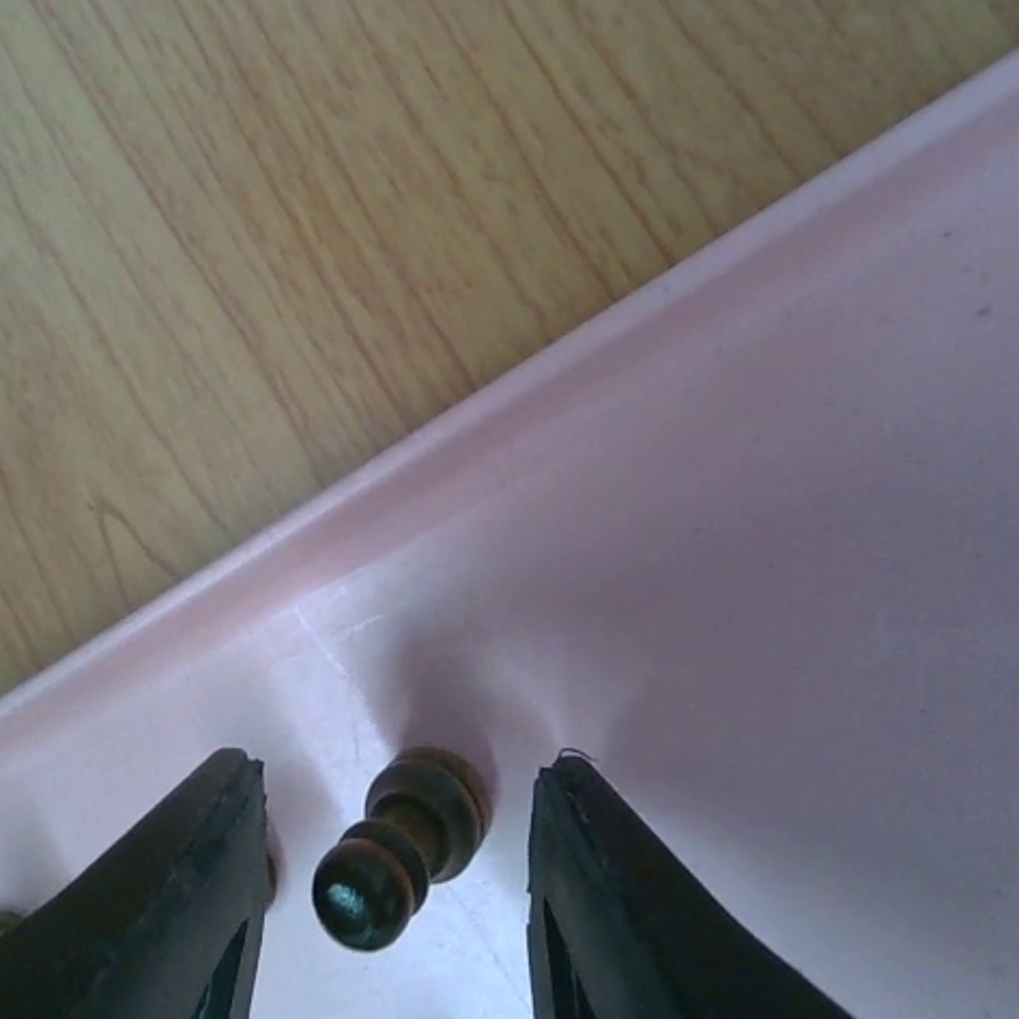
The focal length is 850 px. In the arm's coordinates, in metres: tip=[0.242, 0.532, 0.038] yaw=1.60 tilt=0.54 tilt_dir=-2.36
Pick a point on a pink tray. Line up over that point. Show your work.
Pink tray: at (747, 547)
Going straight down, the gripper lands at: (405, 800)
Gap right in the image ≈ 0.035 m
Gap up in the image ≈ 0.029 m
Image right, in the arm's axes = (cos(yaw), sin(yaw)) = (cos(1.60), sin(1.60)) = (-0.029, 1.000)
Image up, in the arm's axes = (-sin(yaw), cos(yaw)) = (-1.000, -0.029)
Move = gap right · image right + gap up · image up = 0.035 · (-0.029, 1.000) + 0.029 · (-1.000, -0.029) = (-0.030, 0.034) m
Goal = tip + move = (0.242, 0.532) + (-0.030, 0.034) = (0.212, 0.566) m
Distance to move = √((-0.030)² + 0.034²) = 0.045 m
Lined up before the move (within 0.02 m)? 0.045 ≥ 0.02, so no
